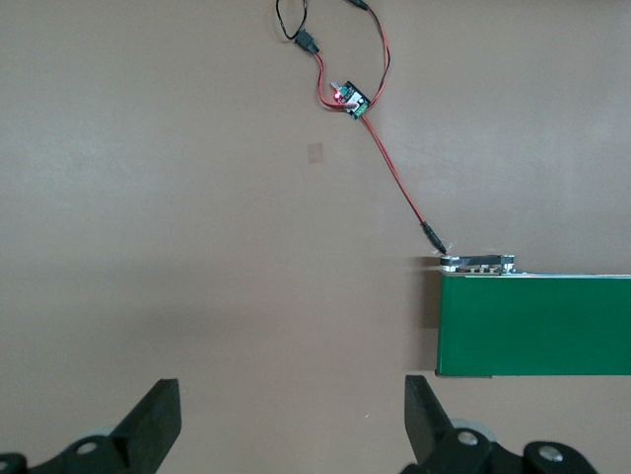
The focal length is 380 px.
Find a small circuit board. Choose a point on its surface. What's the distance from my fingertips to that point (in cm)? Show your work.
Where the fingertips would meet: pixel (294, 386), depth ≈ 16.4 cm
Small circuit board: pixel (347, 94), depth ≈ 57.6 cm
Forward = object depth − fingertip depth = 57.6 − 16.4 = 41.2 cm
Right of the fingertips ≈ 5.4 cm
Down from the fingertips ≈ -28.4 cm
Distance = √(forward² + right² + down²) = √(41.2² + 5.4² + (-28.4)²) = 50.3 cm
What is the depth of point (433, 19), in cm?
57.5
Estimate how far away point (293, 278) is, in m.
0.608
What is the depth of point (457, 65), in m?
0.583
